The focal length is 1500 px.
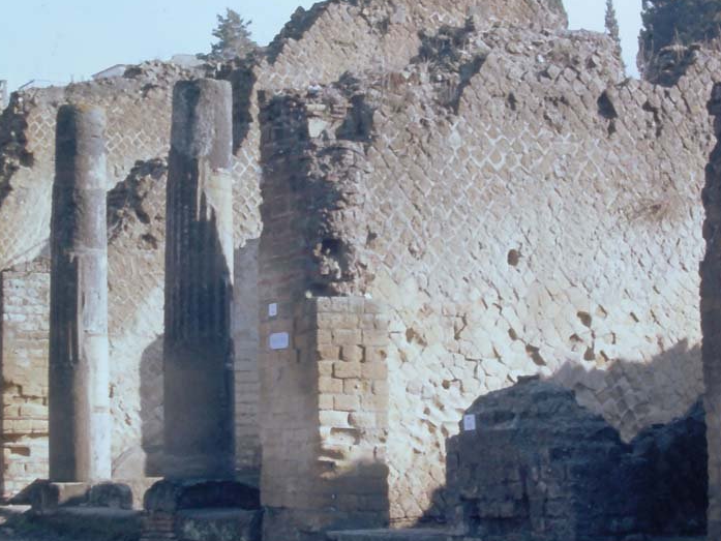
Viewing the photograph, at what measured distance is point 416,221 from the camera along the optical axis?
11319 mm

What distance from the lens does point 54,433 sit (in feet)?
48.2

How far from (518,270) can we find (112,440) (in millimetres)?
6582

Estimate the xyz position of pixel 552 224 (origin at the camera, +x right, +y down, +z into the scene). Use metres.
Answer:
(1.56, -0.37, 12.14)

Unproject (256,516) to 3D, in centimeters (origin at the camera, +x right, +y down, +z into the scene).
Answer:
(-77, 181, 1104)

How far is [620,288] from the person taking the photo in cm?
1249

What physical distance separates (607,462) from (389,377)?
3018 millimetres

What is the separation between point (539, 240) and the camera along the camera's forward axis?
39.4 feet

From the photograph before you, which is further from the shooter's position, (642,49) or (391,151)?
(642,49)

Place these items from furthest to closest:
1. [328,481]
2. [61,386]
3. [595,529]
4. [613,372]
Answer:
1. [61,386]
2. [613,372]
3. [328,481]
4. [595,529]

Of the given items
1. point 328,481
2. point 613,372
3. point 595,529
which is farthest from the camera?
point 613,372

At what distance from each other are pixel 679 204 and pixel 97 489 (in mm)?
5991

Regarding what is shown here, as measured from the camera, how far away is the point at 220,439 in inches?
492

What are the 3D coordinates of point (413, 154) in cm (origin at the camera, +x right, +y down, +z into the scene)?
(40, -88, 1143)

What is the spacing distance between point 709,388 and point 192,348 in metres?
5.98

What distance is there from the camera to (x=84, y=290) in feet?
49.0

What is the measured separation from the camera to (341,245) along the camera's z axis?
10.8 m

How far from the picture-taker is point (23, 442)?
16052 mm

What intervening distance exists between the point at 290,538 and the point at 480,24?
5.06 meters

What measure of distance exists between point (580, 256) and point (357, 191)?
2301mm

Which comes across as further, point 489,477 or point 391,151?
point 391,151

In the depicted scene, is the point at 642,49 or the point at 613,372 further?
the point at 642,49

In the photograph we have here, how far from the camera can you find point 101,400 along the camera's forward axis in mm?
14944
